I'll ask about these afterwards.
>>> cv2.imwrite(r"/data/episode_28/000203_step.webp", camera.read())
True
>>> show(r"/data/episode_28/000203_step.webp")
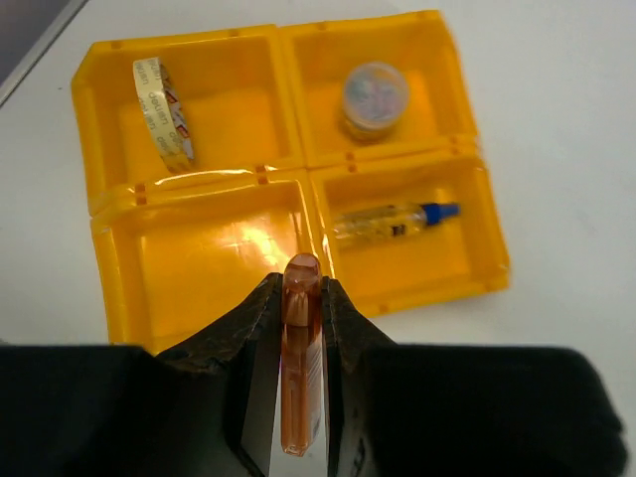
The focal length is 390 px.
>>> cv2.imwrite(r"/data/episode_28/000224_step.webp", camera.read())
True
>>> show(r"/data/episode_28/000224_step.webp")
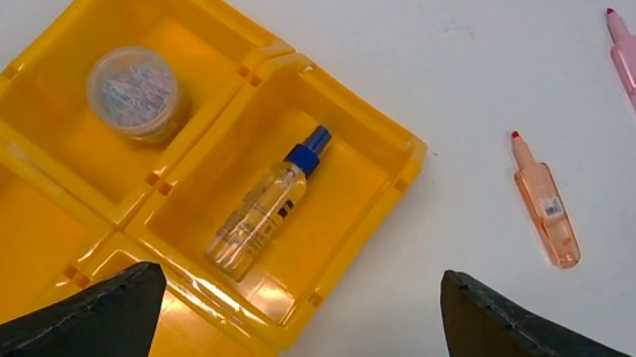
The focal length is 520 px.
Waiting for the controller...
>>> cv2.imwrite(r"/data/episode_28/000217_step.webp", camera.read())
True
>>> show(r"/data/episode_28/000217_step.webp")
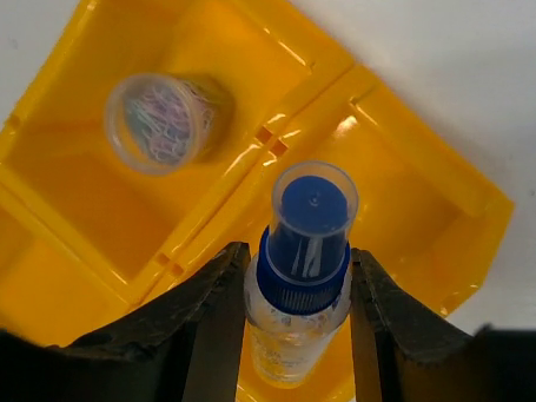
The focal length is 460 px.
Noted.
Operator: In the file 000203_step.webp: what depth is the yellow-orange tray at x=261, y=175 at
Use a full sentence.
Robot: From the lens, the yellow-orange tray at x=261, y=175 is about 11.5 inches away.
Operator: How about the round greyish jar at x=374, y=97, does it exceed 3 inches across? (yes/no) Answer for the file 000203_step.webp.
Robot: No
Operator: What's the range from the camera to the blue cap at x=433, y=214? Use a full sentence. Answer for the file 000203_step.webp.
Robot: As far as I can tell, the blue cap at x=433, y=214 is 14.2 inches from the camera.
